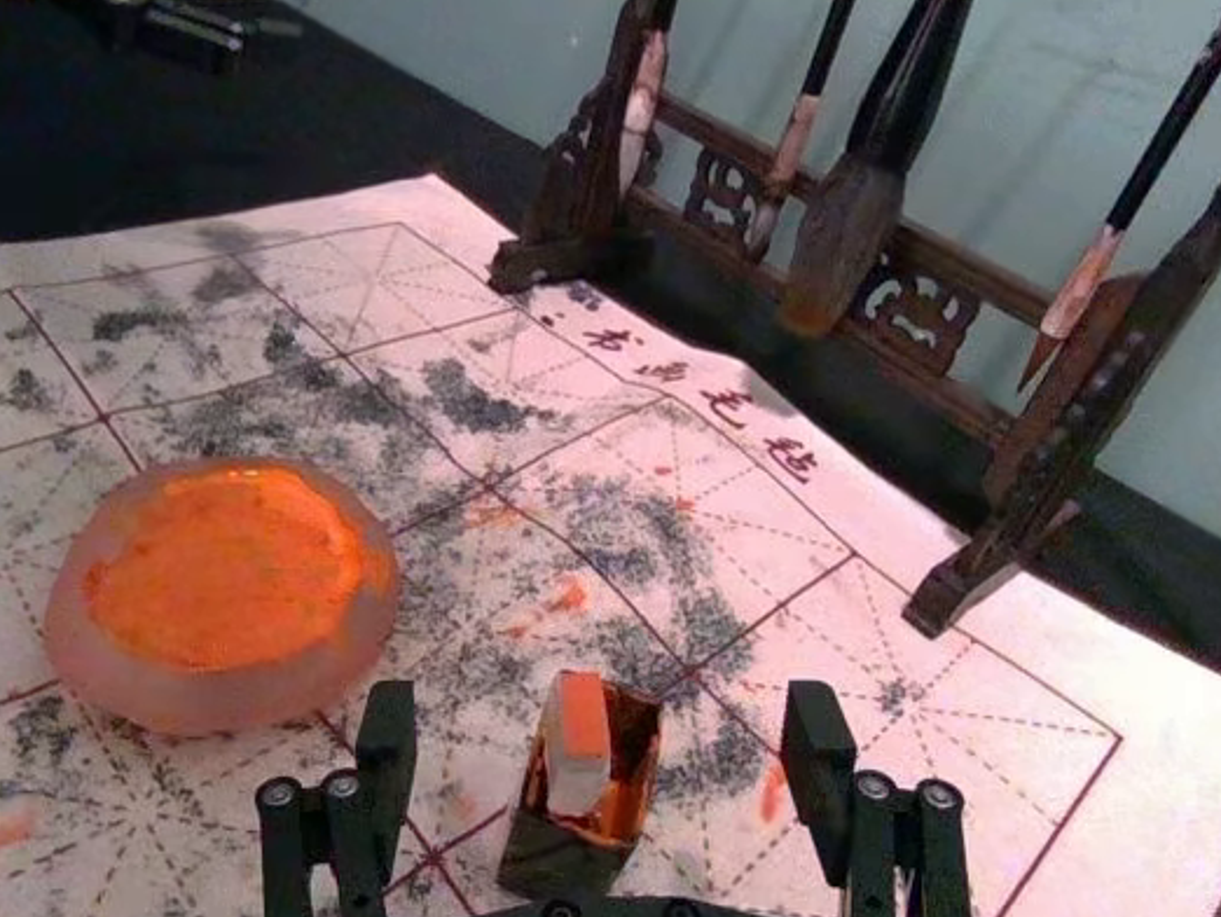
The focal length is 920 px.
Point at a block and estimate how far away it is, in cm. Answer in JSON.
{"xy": [576, 759], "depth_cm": 17.1}
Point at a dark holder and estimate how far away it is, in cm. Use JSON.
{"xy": [560, 864], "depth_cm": 20.2}
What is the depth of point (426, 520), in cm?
31.7
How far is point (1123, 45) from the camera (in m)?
0.380
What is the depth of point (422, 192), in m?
0.537
